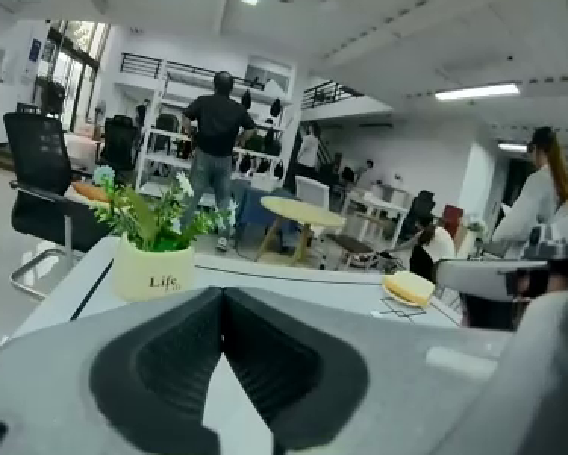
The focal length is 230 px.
### Looking at this photo, is the spot at pixel (376, 62) or the spot at pixel (305, 15) farther from where the picture was taken?
The spot at pixel (376, 62)

### distance from the spot at pixel (114, 3) to the spot at pixel (305, 15)?
2.91 m

### Estimate the depth separation of the spot at pixel (297, 49) relative to the spot at pixel (220, 178).
1.16 m

